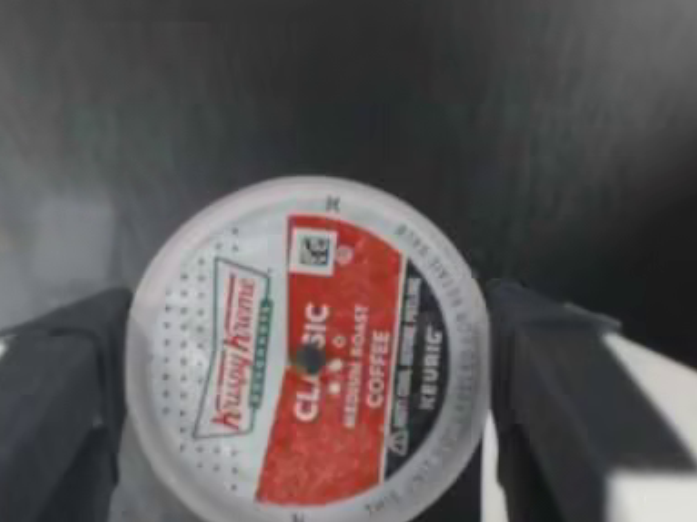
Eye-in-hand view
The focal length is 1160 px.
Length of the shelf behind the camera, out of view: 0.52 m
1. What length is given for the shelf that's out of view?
The shelf's length is given as 0.52 m.
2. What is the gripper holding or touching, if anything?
The gripper has a Krispy Kreme coffee pod between its fingers.
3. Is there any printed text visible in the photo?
Yes, there is.
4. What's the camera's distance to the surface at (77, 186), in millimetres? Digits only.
282
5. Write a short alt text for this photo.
Round pod between dark gripper fingers
